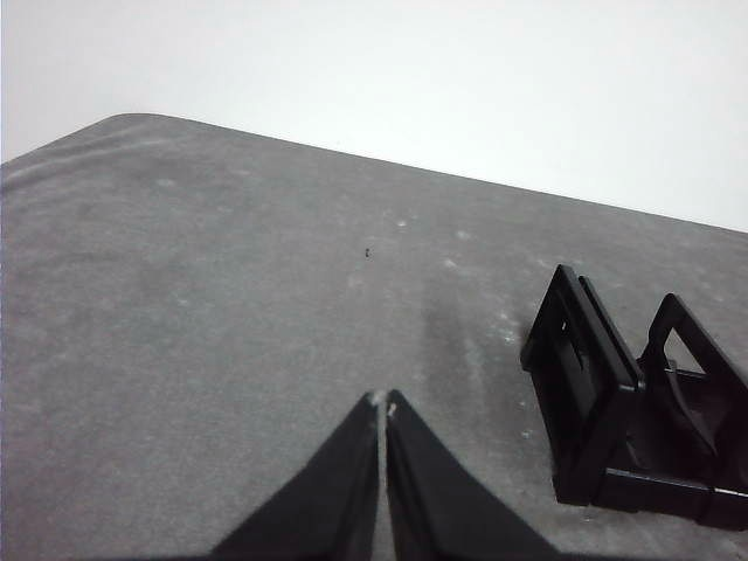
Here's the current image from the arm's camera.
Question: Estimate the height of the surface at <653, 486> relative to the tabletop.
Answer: Around 1.8 centimetres

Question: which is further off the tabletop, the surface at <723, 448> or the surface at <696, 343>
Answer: The surface at <696, 343>

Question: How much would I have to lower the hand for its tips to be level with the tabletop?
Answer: Around 13.0 centimetres

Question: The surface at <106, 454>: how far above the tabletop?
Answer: Around 0.0 centimetres

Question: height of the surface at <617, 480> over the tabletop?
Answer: Around 1.9 centimetres

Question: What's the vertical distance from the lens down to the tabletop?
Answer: Around 21.6 centimetres

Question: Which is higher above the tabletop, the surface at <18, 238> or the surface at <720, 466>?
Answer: The surface at <720, 466>

